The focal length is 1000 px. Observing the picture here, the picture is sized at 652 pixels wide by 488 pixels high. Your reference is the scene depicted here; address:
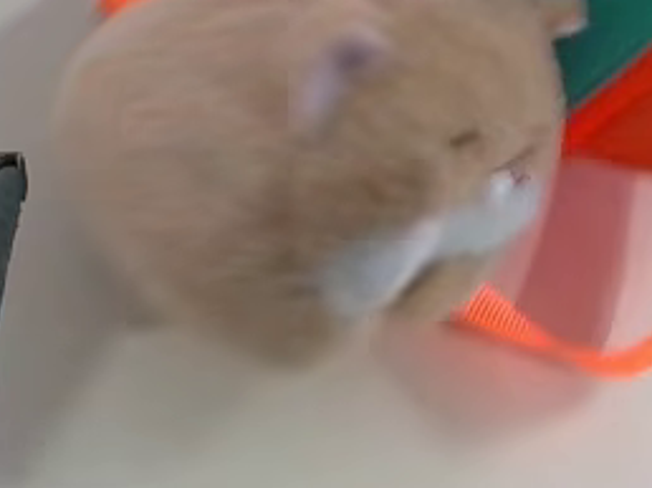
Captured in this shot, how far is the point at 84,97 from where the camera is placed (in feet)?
0.432

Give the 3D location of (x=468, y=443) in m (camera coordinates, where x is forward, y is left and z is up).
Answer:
(0.177, -0.024, -0.034)

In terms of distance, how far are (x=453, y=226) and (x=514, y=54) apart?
0.078ft

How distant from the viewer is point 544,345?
19.1 cm

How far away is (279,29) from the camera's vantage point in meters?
0.125

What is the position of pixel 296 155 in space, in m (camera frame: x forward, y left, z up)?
(0.125, 0.004, 0.011)

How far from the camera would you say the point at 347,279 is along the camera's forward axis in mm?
125

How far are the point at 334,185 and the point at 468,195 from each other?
0.055 feet

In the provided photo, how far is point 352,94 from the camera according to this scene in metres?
0.123

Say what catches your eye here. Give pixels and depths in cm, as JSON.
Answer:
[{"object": "plush keychain", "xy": [314, 135], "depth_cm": 12.4}]

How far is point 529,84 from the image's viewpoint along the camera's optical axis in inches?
5.10

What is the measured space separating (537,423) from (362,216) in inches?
3.02

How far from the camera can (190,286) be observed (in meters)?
0.130

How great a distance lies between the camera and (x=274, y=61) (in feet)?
0.409
